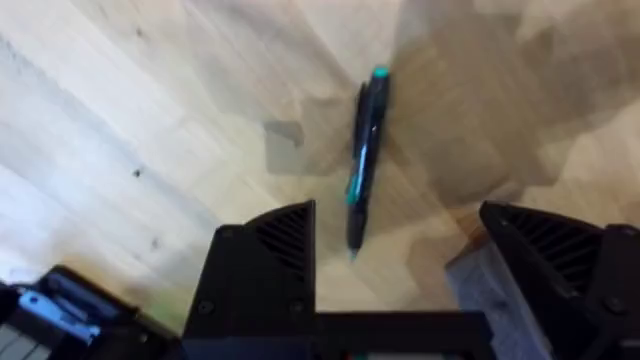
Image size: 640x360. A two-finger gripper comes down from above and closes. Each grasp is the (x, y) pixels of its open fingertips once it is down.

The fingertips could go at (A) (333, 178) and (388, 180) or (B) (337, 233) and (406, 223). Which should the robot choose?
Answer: A

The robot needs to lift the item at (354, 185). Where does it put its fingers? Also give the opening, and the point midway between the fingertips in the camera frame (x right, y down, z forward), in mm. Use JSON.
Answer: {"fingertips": [[335, 171], [389, 172]], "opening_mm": 37, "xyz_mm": [31, -8, 249]}

